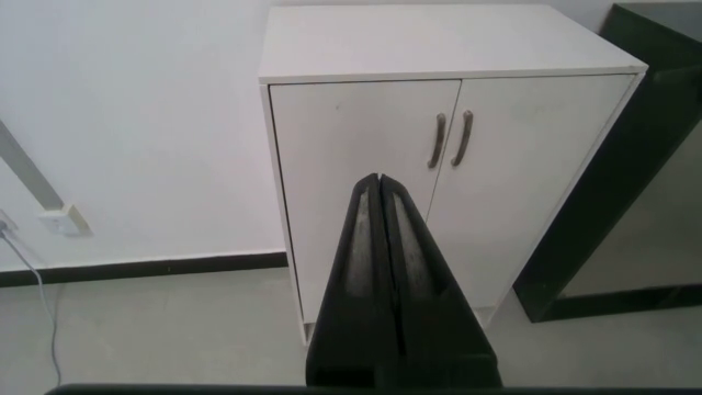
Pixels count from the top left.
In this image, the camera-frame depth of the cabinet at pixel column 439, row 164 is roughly 24.9 in.
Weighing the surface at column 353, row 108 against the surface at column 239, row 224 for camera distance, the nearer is the surface at column 353, row 108.
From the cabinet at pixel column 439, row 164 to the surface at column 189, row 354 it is 38.1 in.
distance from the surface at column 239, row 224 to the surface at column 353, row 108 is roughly 28.9 in
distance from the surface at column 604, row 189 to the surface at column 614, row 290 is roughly 17.1 in
